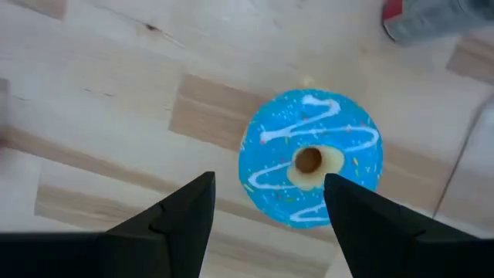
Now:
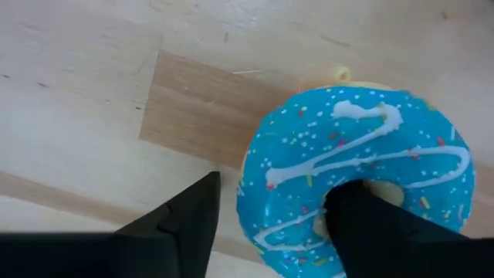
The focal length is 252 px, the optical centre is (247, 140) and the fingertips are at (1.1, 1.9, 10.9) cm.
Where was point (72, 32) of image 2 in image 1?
[129, 62]
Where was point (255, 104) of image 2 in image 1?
[247, 107]
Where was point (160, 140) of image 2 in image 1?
[182, 130]
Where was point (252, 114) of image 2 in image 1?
[245, 114]
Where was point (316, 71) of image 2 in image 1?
[285, 86]
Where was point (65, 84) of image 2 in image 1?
[123, 94]
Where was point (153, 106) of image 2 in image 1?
[178, 108]
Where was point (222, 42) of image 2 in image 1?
[224, 68]
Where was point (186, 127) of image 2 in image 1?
[200, 122]
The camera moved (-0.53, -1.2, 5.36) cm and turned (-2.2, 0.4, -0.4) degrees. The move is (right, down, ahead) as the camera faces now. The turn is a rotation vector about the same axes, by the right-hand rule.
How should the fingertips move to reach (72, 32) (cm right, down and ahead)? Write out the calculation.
Match in image 1: (129, 62)
Lens distortion: small
Without the rotation = (129, 62) rotated by (2.2, -0.4, 0.4) degrees = (126, 50)
Shift in x = 126 − 72 = 54 px
Pixels from centre = 126 − 247 = -121 px
Depth = (focal length × move right − pixels from centre × move ahead) ÷ shift = (252 × (-0.53) − (-121) × 5.36) ÷ 54 = (-133.56 − (-648.56)) ÷ 54 = 515 ÷ 54 = 9.5 cm
Right of the camera = (x − centre x) × depth ÷ focal length = (72 − 247) × 9.5 ÷ 252 = -6.6 cm
Down from the camera = (y − centre y) × depth ÷ focal length = (32 − 140) × 9.5 ÷ 252 = -4.1 cm
From the fingertips = (right, down, depth) − fingertips = (-6.6, -4.1, 9.5) − (1.1, 1.9, 10.9) = (-7.7, -6.0, -1.4) cm
Between the fingers? no
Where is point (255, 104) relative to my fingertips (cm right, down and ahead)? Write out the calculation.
Match in image 1: (247, 107)
Lens distortion: small
Without the rotation = (247, 107) rotated by (2.2, -0.4, 0.4) degrees = (246, 97)
Shift in x = 246 − 255 = -9 px, too small to triangulate
Depth ≈ 10.3 cm
Right of the camera = (x − centre x) × depth ÷ focal length = (255 − 247) × 10.3 ÷ 252 = 0.3 cm
Down from the camera = (y − centre y) × depth ÷ focal length = (104 − 140) × 10.3 ÷ 252 = -1.5 cm
From the fingertips = (right, down, depth) − fingertips = (0.3, -1.5, 10.3) − (1.1, 1.9, 10.9) = (-0.8, -3.4, -0.6) cm
Between the fingers? no
